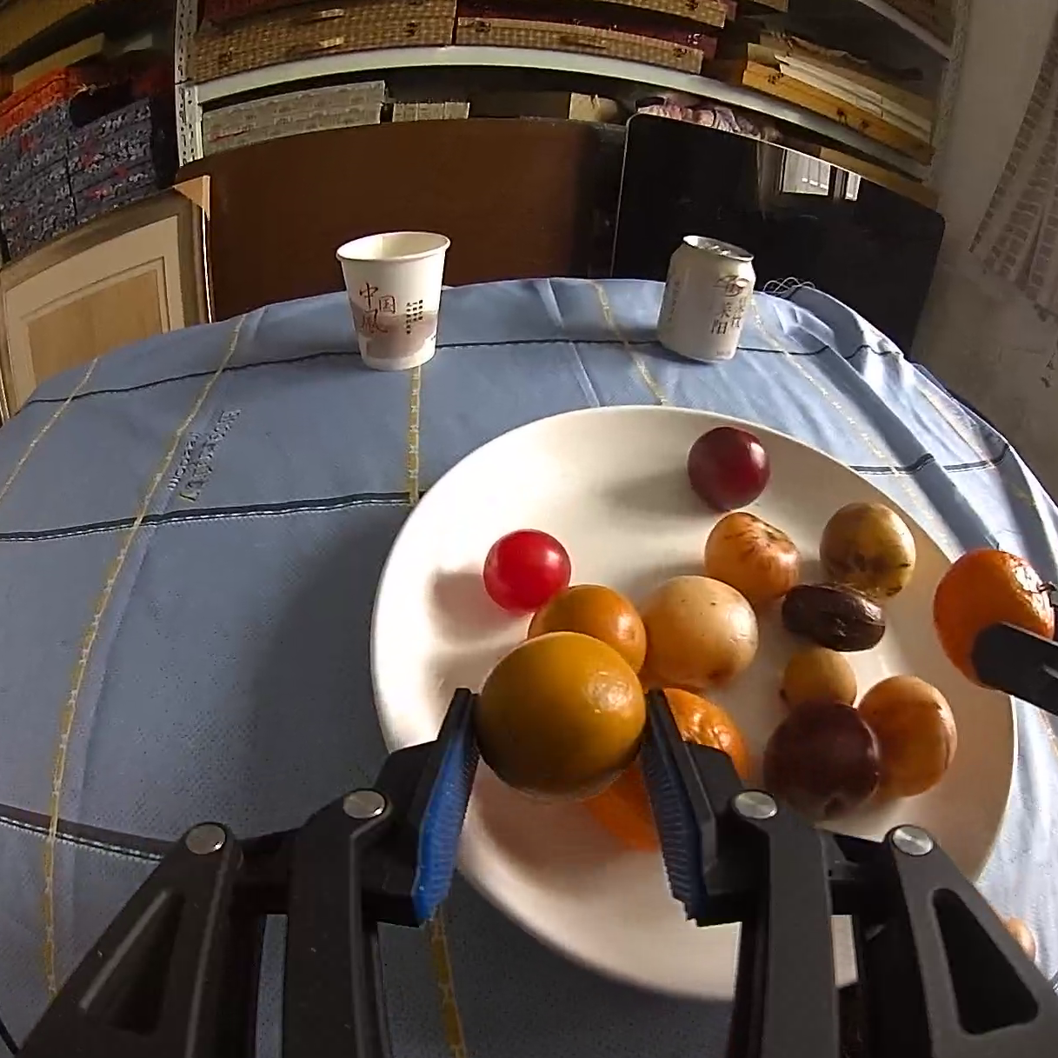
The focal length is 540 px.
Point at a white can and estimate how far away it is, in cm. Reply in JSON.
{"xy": [707, 296], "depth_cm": 33.4}
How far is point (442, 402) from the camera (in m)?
0.307
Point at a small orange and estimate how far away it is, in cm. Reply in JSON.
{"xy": [988, 586], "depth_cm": 12.0}
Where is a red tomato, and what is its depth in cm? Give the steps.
Pixel: (529, 567)
Edge pixels: (491, 598), (557, 540)
Size in pixels = √((557 − 491)² + (598 − 540)²) = 88 px
Physical size ≈ 3.1 cm
Distance = focal length × physical size ÷ size in pixels = 540 × 3.1 ÷ 88 = 19.0 cm
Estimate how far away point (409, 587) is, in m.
0.173
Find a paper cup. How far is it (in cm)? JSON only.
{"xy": [393, 272], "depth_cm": 27.4}
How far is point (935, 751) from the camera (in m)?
0.141
